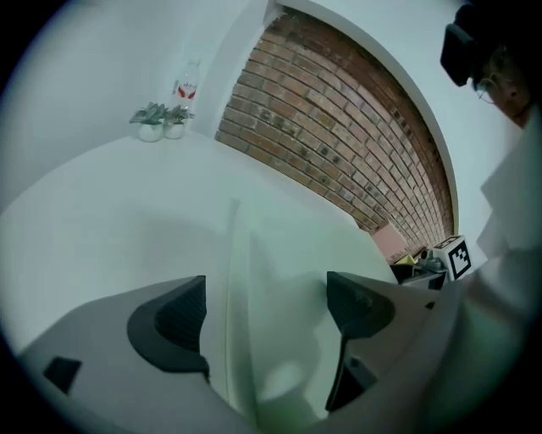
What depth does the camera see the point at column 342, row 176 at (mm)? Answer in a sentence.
Along the camera's viewing axis, the point at column 342, row 176 is 636 mm out.

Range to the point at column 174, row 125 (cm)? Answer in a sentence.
The depth of the point at column 174, row 125 is 24.0 cm.

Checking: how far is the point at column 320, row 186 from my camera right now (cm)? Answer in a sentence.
Relative to the camera, the point at column 320, row 186 sits at a depth of 68.3 cm.

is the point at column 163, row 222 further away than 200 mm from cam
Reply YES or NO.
NO

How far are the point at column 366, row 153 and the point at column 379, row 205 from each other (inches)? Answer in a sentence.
As the crow flies, the point at column 366, row 153 to the point at column 379, row 205 is 15.5 in.

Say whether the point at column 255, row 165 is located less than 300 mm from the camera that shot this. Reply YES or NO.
NO

